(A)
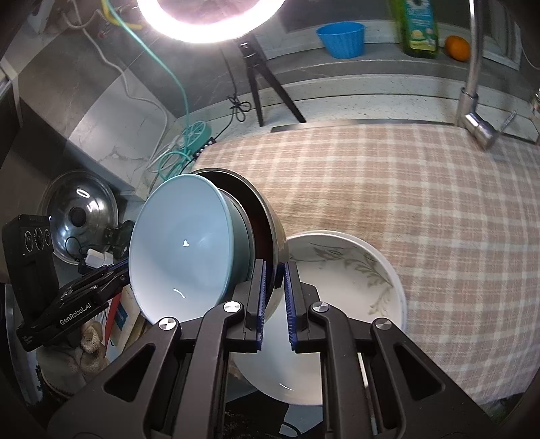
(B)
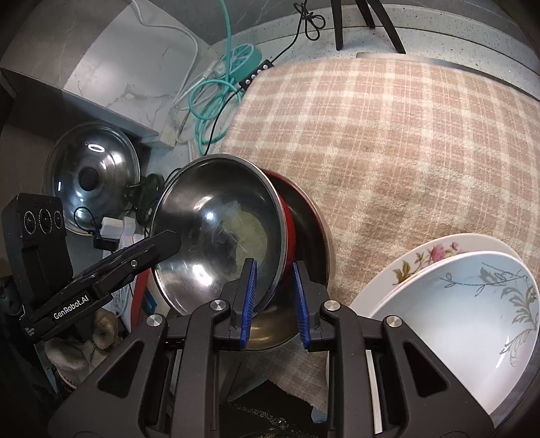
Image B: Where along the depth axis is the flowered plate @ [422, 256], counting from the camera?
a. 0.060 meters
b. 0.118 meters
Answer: b.
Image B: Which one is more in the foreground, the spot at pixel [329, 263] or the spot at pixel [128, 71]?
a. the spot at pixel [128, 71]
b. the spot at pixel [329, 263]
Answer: b.
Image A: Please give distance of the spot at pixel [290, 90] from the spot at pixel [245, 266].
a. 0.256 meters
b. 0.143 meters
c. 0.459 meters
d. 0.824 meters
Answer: c.
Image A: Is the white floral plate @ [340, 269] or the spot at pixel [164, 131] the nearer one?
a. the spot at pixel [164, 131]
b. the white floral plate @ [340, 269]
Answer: b.
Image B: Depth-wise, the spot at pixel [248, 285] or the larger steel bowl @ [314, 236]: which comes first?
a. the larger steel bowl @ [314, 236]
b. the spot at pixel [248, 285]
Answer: b.
